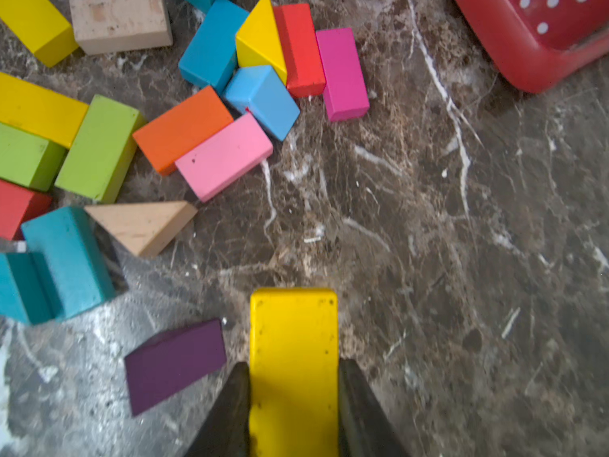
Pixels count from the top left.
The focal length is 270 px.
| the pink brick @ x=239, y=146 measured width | 3.1 centimeters |
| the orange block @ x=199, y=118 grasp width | 2.9 centimeters |
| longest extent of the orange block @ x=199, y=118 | 6.0 centimeters |
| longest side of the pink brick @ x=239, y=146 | 6.0 centimeters |
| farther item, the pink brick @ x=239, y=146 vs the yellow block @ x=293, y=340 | The pink brick |
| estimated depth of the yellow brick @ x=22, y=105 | 17.0 centimeters |
